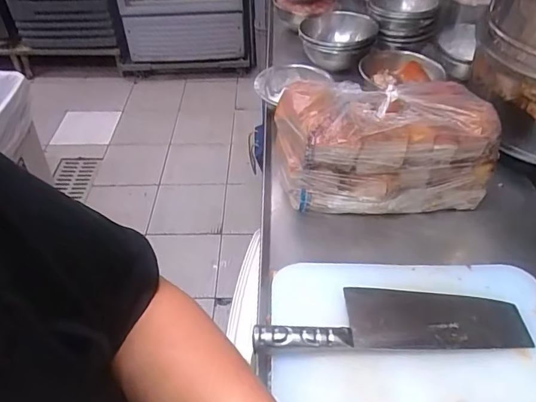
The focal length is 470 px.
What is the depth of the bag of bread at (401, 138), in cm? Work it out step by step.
Opposite edges: (277, 145), (498, 147)
Physical size ≈ 34.0 cm
Size in the image = √((498 − 277)² + (147 − 145)²) = 221 px
Distance = focal length × physical size / size in the image = 470 × 34.0 / 221 = 72.3 cm
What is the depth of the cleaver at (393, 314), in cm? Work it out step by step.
Opposite edges: (254, 326), (524, 324)
Physical size ≈ 32.1 cm
Size in the image = √((524 − 254)² + (326 − 324)²) = 270 px
Distance = focal length × physical size / size in the image = 470 × 32.1 / 270 = 55.9 cm
